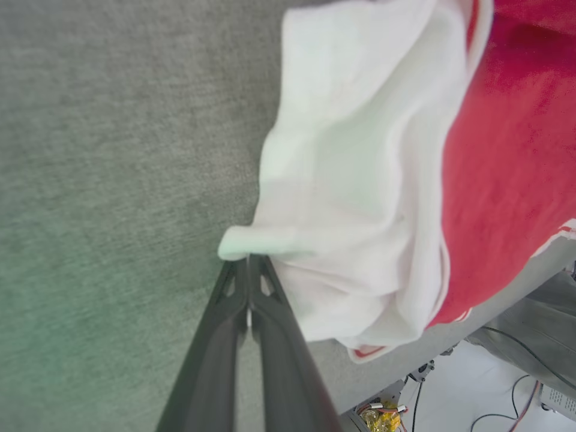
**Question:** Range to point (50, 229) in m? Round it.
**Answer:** 0.07m.

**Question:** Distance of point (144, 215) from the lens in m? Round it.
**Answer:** 0.08m.

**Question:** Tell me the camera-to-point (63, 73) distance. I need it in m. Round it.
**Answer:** 0.06m.

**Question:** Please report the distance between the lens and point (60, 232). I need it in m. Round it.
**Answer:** 0.07m.

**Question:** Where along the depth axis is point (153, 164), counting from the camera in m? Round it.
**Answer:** 0.07m.

